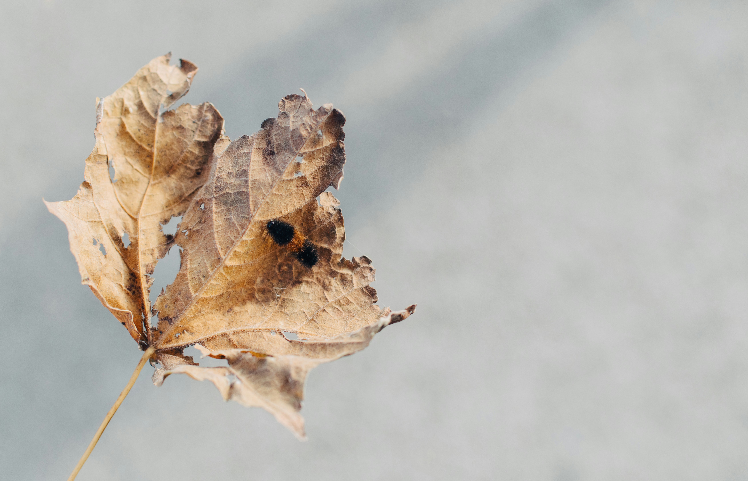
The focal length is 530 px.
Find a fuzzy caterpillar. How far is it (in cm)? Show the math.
Location: (293, 241)
Endpoints: (268, 221), (316, 261)
Size in the image = sqrt((316 - 268)**2 + (261 - 221)**2) = 62 px
True size ~ 1.8 cm
Depth = focal length * true size / size in the image = 530 * 1.8 / 62 = 15.4 cm
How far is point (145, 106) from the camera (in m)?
0.14
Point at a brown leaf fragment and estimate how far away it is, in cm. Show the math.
Location: (223, 240)
Endpoints: (112, 94), (318, 363)
Size in the image = sqrt((318 - 112)**2 + (363 - 94)**2) = 339 px
True size ~ 9.5 cm
Depth = focal length * true size / size in the image = 530 * 9.5 / 339 = 14.9 cm
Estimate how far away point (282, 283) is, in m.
0.15
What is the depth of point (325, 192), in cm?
15.4
